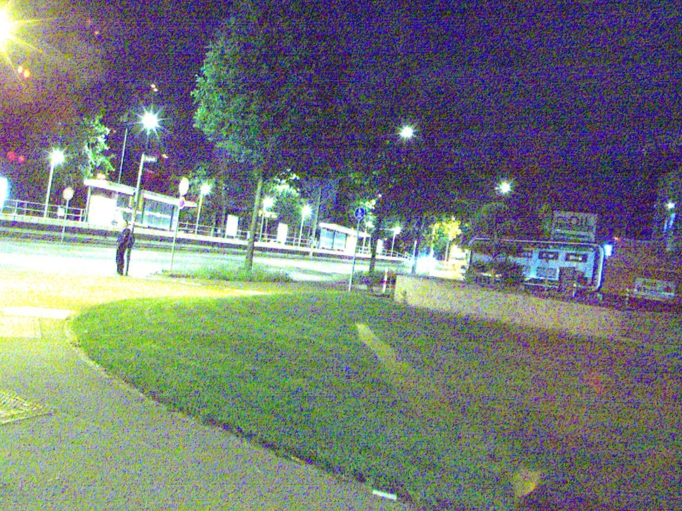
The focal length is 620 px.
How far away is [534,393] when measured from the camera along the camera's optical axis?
18.8 ft

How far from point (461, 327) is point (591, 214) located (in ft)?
196

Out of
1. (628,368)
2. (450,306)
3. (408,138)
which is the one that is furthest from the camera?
(408,138)

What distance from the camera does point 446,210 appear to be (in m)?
43.3

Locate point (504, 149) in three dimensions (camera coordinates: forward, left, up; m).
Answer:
(64.36, -15.58, 10.11)

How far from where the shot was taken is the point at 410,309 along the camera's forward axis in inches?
312

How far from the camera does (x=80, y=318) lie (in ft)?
27.7

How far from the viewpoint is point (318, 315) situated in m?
7.82

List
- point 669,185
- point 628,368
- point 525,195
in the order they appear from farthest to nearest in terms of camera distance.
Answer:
1. point 525,195
2. point 669,185
3. point 628,368

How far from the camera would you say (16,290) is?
35.9 ft

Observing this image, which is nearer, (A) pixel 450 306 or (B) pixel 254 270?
(A) pixel 450 306

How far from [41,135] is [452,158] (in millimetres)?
35003

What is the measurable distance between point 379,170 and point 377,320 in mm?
30305

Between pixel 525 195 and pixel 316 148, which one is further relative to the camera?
pixel 525 195

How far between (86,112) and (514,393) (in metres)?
55.8

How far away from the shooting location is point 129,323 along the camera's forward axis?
26.0ft

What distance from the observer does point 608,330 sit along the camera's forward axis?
8.44 meters

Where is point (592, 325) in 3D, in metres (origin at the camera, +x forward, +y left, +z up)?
(8.26, -3.01, -0.82)

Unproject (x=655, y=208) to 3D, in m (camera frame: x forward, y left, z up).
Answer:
(61.24, -27.66, 4.13)

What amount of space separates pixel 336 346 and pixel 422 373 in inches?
38.7

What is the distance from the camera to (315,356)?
20.7 ft

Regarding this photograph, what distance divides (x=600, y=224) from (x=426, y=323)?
59.9 meters

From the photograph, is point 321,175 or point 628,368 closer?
point 628,368
